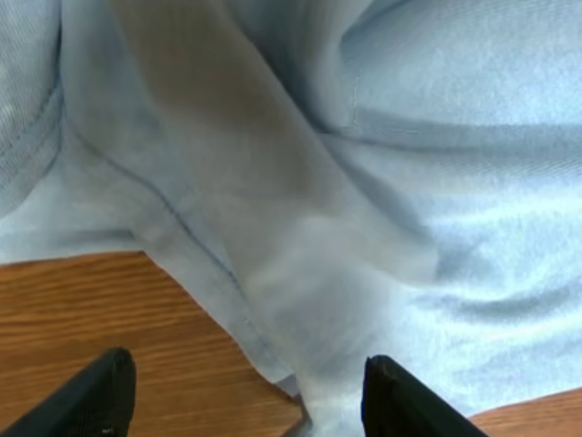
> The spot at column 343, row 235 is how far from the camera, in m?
Estimated at 0.155 m.
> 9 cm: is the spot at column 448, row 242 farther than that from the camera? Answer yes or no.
Yes
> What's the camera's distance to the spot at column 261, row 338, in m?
It's 0.179 m away.
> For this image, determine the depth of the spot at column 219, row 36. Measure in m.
Maybe 0.127 m.
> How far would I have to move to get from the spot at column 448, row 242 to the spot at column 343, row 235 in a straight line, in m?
Best guess: 0.037 m.
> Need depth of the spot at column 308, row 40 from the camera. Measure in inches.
The camera is 5.1 in from the spot at column 308, row 40.
